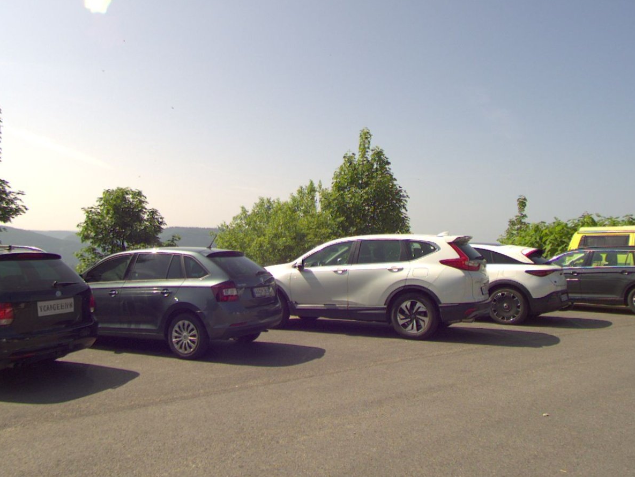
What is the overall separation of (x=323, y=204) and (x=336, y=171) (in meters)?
1.23

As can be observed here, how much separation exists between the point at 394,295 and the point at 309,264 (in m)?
1.60

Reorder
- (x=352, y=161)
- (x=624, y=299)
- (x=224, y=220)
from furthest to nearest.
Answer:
(x=352, y=161) → (x=224, y=220) → (x=624, y=299)

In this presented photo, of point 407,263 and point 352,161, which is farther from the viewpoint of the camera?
point 352,161

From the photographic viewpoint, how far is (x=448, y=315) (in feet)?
27.7

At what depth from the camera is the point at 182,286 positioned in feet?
22.7

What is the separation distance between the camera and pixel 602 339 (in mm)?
8873

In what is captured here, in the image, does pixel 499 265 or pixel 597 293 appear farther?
pixel 597 293

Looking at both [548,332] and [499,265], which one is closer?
[548,332]

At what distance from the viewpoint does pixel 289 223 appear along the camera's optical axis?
16771 mm

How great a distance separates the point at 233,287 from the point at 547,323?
6.33 meters

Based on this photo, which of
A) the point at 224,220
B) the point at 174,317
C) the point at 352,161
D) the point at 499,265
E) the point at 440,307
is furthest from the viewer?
the point at 352,161

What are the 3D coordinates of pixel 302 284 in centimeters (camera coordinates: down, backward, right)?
(78, -950, -28)

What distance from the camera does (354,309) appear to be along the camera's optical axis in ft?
29.6

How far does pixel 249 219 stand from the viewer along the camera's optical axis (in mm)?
15948

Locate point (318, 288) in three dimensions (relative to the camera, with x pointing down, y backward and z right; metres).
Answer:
(0.84, -9.36, 0.00)

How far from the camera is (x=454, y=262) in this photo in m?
8.55

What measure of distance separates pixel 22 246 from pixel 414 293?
575 centimetres

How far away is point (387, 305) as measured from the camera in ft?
28.8

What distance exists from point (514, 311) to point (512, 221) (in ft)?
49.9

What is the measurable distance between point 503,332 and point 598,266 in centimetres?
476

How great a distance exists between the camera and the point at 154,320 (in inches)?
280

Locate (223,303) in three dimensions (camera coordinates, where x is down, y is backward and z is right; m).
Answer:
(0.79, -6.68, -1.20)
